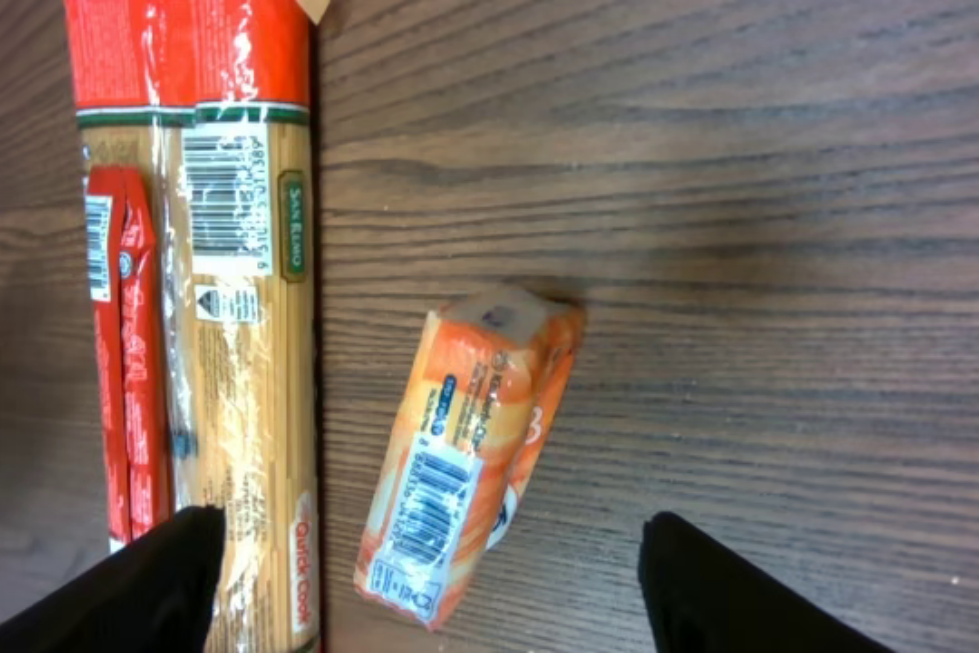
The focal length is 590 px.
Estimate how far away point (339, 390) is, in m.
0.20
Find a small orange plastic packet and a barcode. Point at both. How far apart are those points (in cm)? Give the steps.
Small orange plastic packet: at (501, 338), depth ≈ 11.8 cm
Barcode: at (98, 202), depth ≈ 18.1 cm
Offset in the image plane ≈ 12.4 cm
Depth offset = 18.1 - 11.8 = 6.3 cm
Total distance = sqrt(offset in the image plane^2 + depth offset^2) = sqrt(12.4^2 + 6.3^2) = 13.9 cm
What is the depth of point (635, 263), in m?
0.15
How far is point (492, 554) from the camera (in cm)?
18.4
